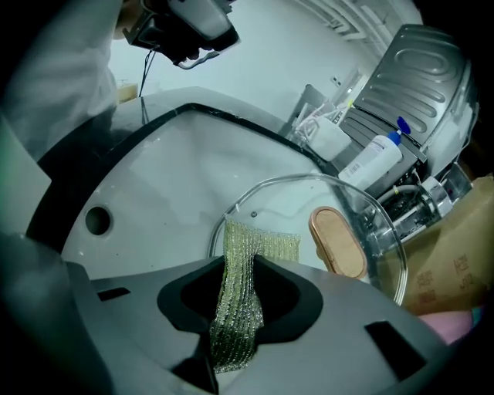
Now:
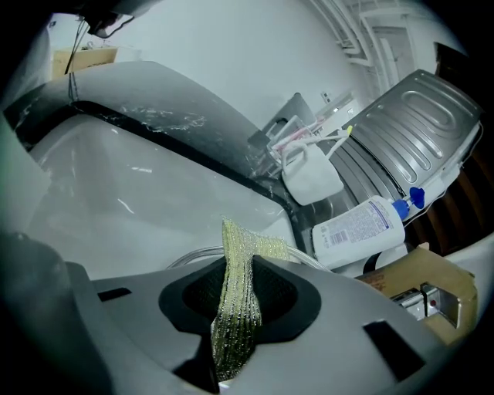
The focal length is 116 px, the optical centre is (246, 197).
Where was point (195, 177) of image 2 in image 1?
[259, 141]
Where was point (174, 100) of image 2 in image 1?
[235, 108]
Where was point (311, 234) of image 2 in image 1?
[337, 176]
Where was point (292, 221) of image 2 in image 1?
[320, 166]
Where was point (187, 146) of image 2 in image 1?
[255, 125]
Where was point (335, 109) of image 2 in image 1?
[349, 90]
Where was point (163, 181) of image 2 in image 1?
[243, 145]
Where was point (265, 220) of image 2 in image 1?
[302, 171]
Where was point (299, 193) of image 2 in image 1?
[321, 150]
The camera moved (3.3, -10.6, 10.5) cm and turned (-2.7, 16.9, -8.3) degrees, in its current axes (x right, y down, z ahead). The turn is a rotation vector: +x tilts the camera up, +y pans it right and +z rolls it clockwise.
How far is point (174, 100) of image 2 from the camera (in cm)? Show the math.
Same point in image 1: (235, 108)
Lens distortion: too large to triangulate
Depth by eye ≈ 11.5 cm
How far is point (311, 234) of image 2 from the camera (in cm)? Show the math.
Same point in image 1: (337, 176)
Lens distortion: too large to triangulate
Depth by eye ≈ 19.6 cm
